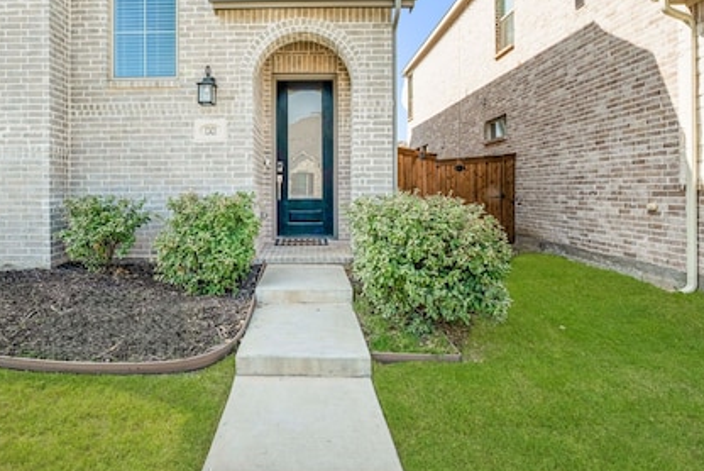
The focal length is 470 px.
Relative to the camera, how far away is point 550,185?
840 centimetres

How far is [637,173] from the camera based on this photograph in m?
6.35

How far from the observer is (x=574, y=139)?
768 cm

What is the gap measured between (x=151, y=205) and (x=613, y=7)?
698cm

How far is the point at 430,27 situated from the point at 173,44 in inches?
429

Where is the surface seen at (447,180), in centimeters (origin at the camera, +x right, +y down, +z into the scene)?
(202, -124, 1038)

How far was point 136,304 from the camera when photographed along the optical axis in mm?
4567

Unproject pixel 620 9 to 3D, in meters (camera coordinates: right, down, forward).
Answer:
(3.65, -3.14, 6.57)

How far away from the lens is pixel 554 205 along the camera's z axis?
833cm

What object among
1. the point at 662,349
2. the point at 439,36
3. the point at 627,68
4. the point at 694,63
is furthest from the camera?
the point at 439,36

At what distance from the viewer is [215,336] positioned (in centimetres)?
401

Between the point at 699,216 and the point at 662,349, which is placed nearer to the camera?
the point at 662,349

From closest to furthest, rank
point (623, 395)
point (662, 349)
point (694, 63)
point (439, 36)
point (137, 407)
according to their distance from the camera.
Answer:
1. point (137, 407)
2. point (623, 395)
3. point (662, 349)
4. point (694, 63)
5. point (439, 36)

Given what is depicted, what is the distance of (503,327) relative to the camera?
4796 mm

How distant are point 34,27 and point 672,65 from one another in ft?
25.3

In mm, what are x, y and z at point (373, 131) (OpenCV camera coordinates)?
(257, -1398, 6163)

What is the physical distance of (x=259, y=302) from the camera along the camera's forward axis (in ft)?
15.9

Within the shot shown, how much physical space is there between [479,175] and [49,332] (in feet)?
27.7

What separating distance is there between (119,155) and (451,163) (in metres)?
6.91

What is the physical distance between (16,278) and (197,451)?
12.6 feet

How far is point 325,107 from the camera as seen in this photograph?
7305 mm

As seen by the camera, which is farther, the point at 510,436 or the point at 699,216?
the point at 699,216

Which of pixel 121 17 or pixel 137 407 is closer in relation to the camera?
pixel 137 407
